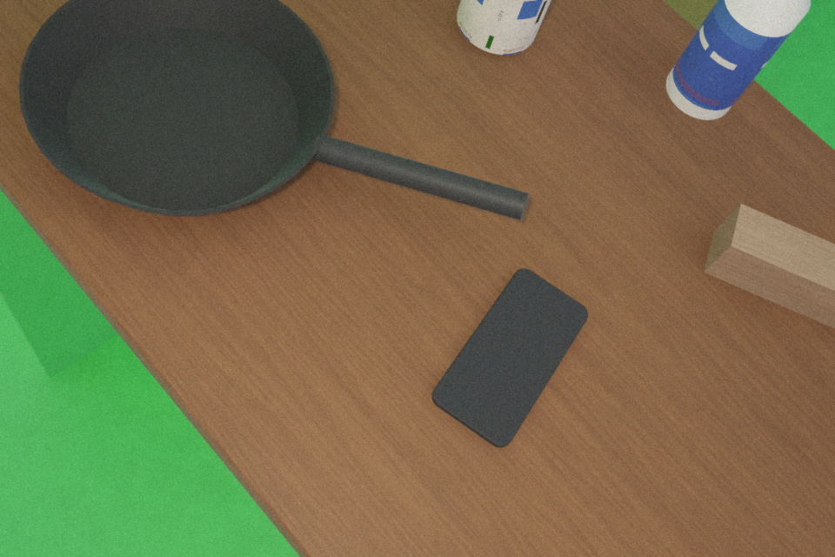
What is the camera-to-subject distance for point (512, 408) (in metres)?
0.649

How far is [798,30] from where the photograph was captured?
227.4 cm

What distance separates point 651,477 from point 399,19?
18.34 inches

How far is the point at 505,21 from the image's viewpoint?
769 millimetres

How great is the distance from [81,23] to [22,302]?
68.4cm

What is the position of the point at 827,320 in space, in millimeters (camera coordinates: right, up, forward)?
(350, -36, 738)

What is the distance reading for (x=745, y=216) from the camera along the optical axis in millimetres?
721

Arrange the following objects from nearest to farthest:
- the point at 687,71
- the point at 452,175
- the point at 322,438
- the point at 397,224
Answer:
the point at 322,438, the point at 452,175, the point at 397,224, the point at 687,71

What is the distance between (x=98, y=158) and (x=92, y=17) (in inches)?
4.93

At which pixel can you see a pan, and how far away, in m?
(200,107), 0.724 m

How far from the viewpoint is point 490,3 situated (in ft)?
2.487

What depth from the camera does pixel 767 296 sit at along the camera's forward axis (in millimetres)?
741

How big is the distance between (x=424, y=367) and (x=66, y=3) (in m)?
0.409

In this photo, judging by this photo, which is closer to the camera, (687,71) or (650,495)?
(650,495)

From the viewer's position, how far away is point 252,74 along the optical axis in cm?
74.8

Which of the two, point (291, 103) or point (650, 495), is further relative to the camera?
point (291, 103)

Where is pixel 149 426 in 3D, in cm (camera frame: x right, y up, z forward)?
(-47.0, -25.9, 151.4)

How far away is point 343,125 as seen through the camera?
74.6 centimetres
